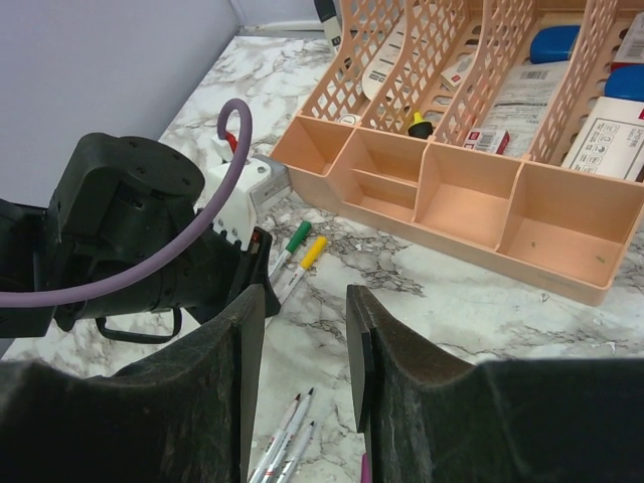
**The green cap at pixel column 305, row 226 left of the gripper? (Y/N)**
Y

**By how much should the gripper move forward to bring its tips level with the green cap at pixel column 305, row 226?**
23.0 cm

